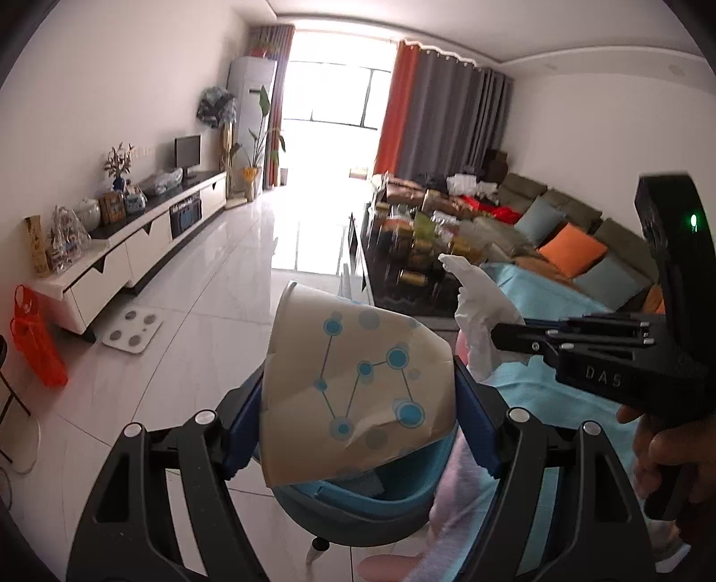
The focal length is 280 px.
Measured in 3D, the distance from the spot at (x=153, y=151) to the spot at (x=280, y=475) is 2374 mm.
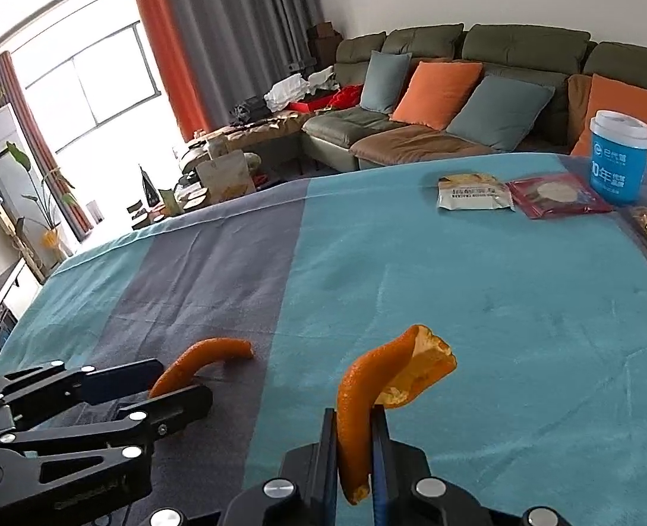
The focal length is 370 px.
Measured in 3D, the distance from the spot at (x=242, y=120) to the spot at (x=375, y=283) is 2885 mm.
